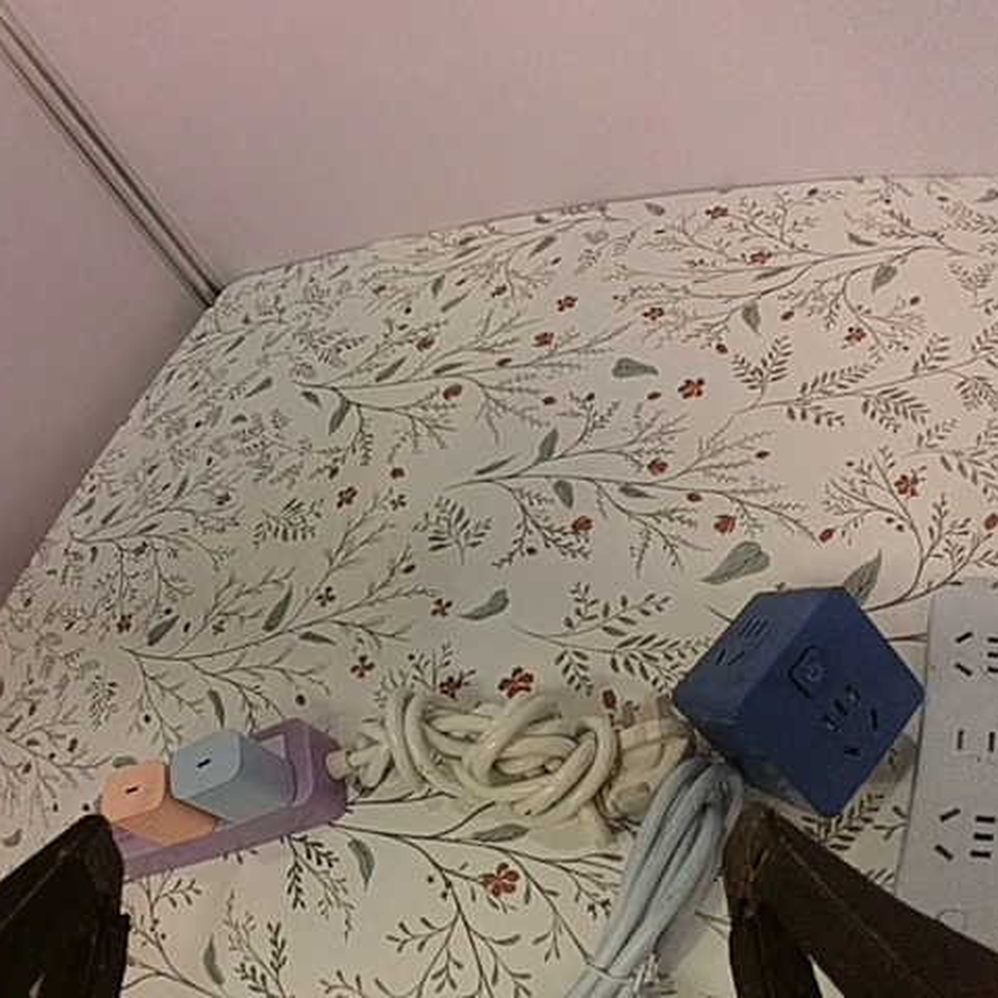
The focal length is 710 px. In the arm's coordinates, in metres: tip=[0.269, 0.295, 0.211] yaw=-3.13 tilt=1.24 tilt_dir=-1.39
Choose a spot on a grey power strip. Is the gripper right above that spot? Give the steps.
Grey power strip: at (963, 832)
Spot straight below the gripper: (648, 946)
Gap right in the image ~ 0.116 m
Gap up in the image ~ 0.008 m
Image right, in the arm's axes = (cos(yaw), sin(yaw)) = (cos(-3.13), sin(-3.13)) = (-1.000, -0.012)
Image up, in the arm's axes = (-sin(yaw), cos(yaw)) = (0.012, -1.000)
Move = gap right * image right + gap up * image up = 0.116 * (-1.000, -0.012) + 0.008 * (0.012, -1.000) = (-0.116, -0.009) m
Goal = tip + move = (0.269, 0.295) + (-0.116, -0.009) = (0.153, 0.286) m
Length of the move = sqrt((-0.116)**2 + (-0.009)**2) = 0.116 m
Lined up (within 0.02 m)? 0.116 >= 0.02, so no
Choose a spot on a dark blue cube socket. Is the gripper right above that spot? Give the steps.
Dark blue cube socket: at (801, 695)
Spot straight below the gripper: (648, 946)
Gap right in the image ~ 0.069 m
Gap up in the image ~ 0.063 m
Image right, in the arm's axes = (cos(yaw), sin(yaw)) = (cos(-3.13), sin(-3.13)) = (-1.000, -0.012)
Image up, in the arm's axes = (-sin(yaw), cos(yaw)) = (0.012, -1.000)
Move = gap right * image right + gap up * image up = 0.069 * (-1.000, -0.012) + 0.063 * (0.012, -1.000) = (-0.068, -0.064) m
Goal = tip + move = (0.269, 0.295) + (-0.068, -0.064) = (0.201, 0.231) m
Length of the move = sqrt((-0.068)**2 + (-0.064)**2) = 0.093 m
Lined up (within 0.02 m)? 0.093 >= 0.02, so no
